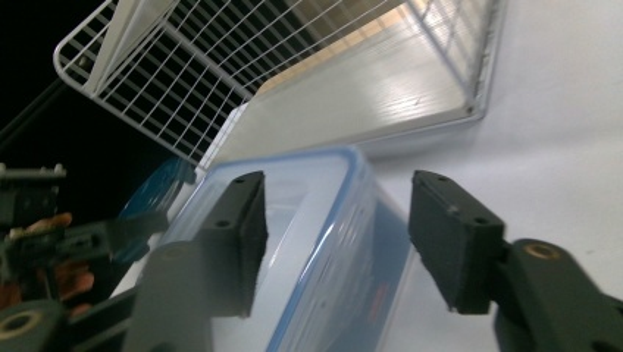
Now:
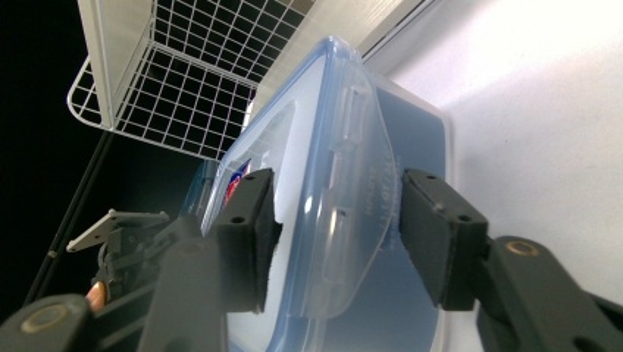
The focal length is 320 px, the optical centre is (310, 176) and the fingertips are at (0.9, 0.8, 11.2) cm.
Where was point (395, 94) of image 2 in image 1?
[388, 206]
